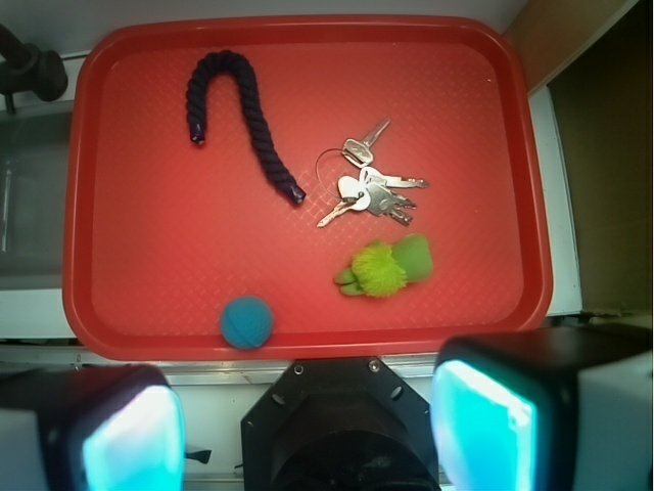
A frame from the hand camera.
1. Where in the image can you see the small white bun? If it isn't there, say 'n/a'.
n/a
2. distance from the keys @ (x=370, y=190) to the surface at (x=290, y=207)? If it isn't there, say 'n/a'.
Approx. 7.1cm.
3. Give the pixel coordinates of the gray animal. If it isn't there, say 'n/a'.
n/a
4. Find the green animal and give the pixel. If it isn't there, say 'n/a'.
(x=386, y=268)
